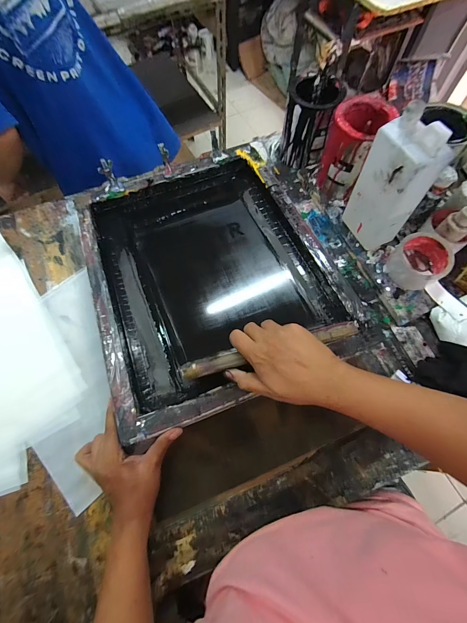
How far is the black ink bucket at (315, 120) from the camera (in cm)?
60.9
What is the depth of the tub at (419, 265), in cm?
51.3
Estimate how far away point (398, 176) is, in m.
0.446
